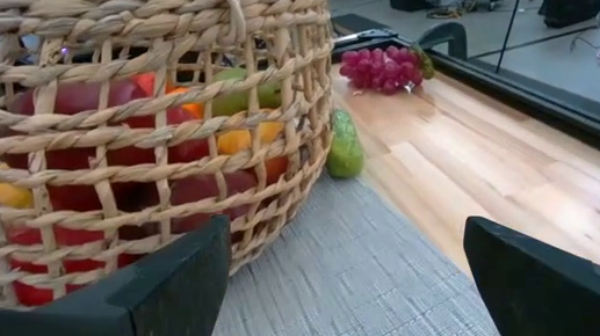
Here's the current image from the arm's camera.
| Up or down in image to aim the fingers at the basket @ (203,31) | Up |
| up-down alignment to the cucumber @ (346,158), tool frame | 2.2 inches down |
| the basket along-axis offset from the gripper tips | 3.5 inches |
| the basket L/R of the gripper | Left |
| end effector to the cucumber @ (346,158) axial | 8.7 inches |
